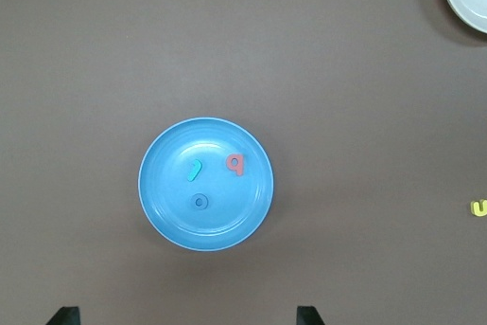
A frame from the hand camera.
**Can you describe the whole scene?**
A blue plate holding a few small coloured pieces shaped like letters or numbers sits on a plain grey-brown surface. A yellow piece is partly visible at the right edge, and part of a pale round item shows in the top right corner. Two dark gripper fingers appear along the bottom edge.

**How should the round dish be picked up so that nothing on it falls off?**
Grip the rim and keep it level.

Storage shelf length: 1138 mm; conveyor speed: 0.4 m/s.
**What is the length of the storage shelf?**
The storage shelf is 1138 mm long.

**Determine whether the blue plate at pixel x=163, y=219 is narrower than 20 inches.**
yes

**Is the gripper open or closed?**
The gripper is open, with its two dark fingers spread apart.

